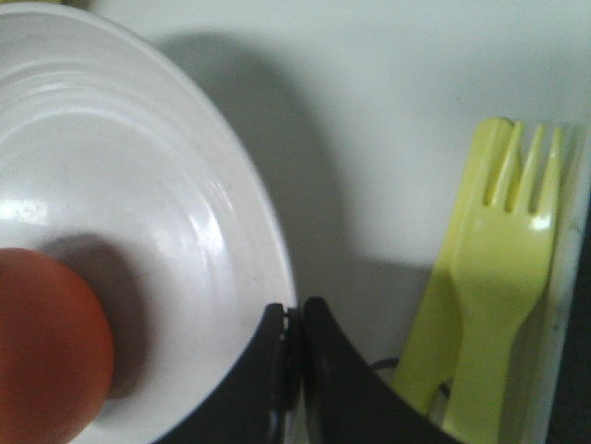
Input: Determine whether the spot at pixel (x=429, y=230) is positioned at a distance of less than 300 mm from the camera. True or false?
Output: True.
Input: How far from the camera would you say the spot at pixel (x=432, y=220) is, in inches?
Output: ~5.7 in.
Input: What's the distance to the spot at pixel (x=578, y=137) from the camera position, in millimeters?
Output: ~124 mm.
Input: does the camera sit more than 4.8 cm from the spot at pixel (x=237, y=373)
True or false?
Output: True.
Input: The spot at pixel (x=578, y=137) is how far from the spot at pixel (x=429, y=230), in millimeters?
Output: ~47 mm.
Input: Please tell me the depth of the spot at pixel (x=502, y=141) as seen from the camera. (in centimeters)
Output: ~13.2 cm.
